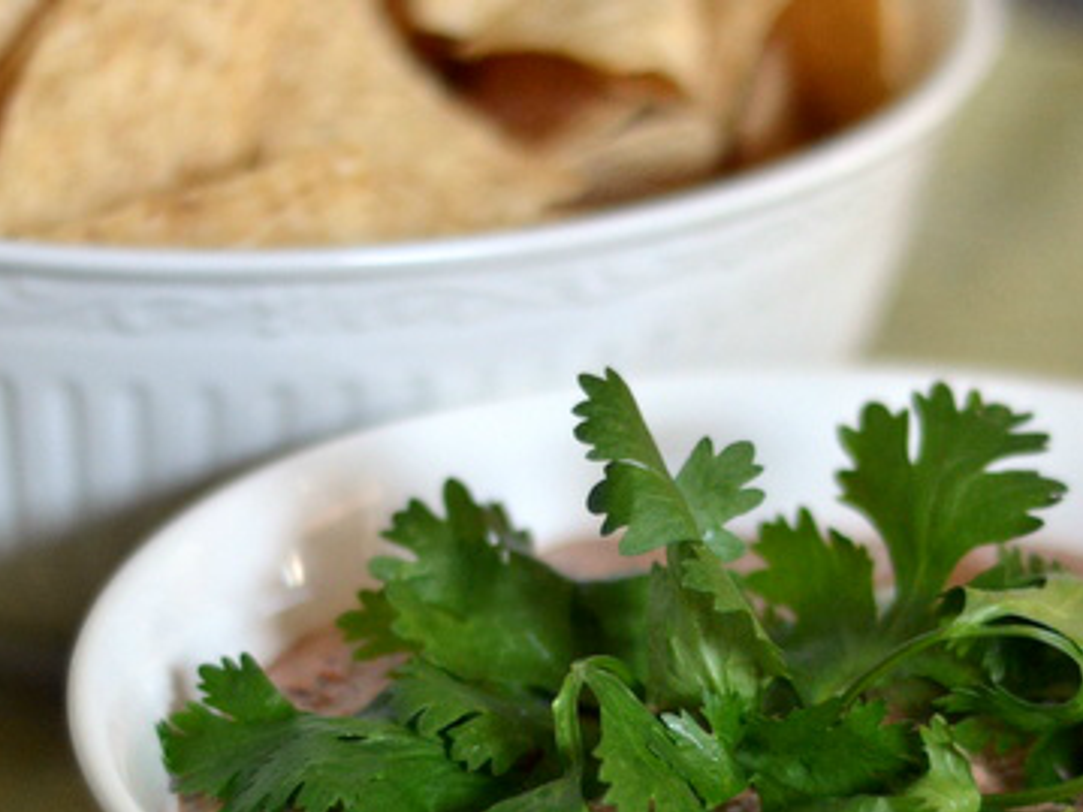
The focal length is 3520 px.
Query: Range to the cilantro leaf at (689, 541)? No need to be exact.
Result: 35cm
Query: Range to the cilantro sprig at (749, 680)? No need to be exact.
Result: 36cm
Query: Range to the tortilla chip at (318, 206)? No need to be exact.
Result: 43cm
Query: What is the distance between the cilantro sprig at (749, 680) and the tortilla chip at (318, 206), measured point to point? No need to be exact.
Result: 11cm
